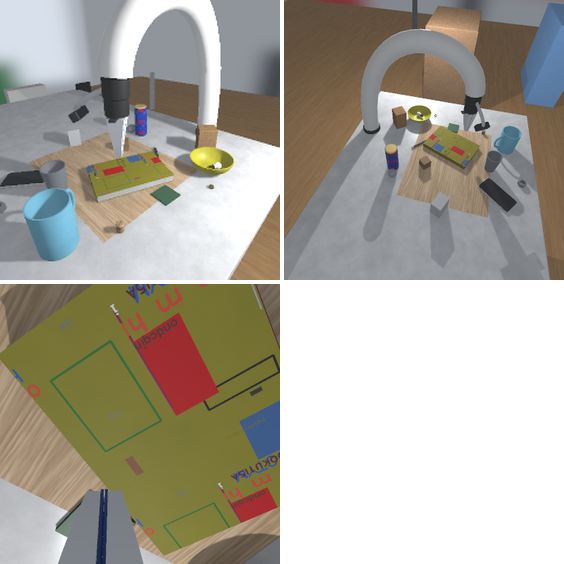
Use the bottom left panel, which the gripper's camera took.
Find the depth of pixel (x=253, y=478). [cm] 24.8
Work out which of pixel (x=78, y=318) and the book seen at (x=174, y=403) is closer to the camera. pixel (x=78, y=318)
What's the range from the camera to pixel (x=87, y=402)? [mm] 202
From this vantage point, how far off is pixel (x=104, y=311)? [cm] 17.6
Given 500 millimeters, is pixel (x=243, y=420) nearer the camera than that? yes
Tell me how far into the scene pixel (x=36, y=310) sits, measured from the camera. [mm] 190
